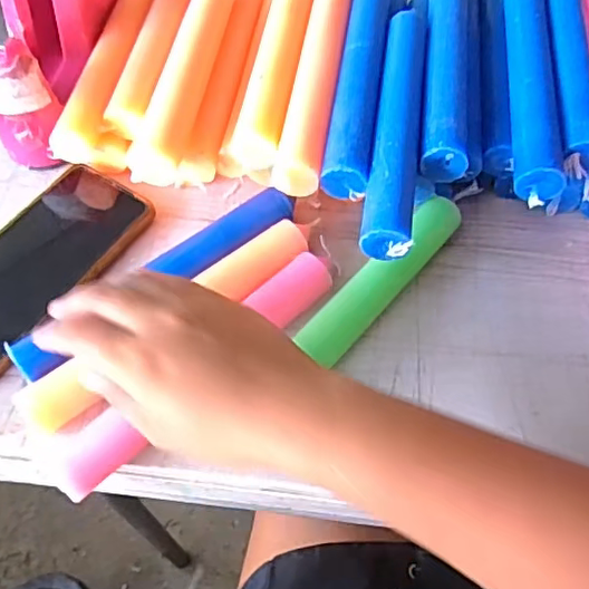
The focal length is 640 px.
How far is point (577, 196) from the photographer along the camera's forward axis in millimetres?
425

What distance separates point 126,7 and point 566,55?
32.9cm

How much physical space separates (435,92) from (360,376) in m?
0.190

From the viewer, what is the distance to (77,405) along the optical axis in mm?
360

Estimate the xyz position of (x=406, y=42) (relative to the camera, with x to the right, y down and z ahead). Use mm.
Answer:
(78, -175, 437)

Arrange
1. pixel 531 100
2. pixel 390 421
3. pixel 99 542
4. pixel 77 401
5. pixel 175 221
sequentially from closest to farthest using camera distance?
1. pixel 390 421
2. pixel 77 401
3. pixel 531 100
4. pixel 175 221
5. pixel 99 542

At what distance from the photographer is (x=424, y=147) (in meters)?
0.389

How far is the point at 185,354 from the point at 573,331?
24.8 centimetres

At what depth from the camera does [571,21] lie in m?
0.440

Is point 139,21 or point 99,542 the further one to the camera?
point 99,542

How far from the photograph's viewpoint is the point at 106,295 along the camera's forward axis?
1.022ft

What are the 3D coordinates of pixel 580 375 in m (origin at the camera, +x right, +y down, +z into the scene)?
(0.172, 0.049, 0.380)

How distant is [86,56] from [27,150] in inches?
3.25

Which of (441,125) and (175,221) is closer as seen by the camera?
(441,125)

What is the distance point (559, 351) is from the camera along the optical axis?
38.7 centimetres

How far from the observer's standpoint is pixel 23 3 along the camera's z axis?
0.463 metres

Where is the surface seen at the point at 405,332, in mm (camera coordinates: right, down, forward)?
(70, 24, 397)

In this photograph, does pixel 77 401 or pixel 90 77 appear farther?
pixel 90 77

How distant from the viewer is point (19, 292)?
418mm

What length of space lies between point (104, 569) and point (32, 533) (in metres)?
0.144

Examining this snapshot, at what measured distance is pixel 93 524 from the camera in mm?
1040

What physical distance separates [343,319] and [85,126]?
225mm

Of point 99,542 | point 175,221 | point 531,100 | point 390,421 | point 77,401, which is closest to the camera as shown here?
point 390,421
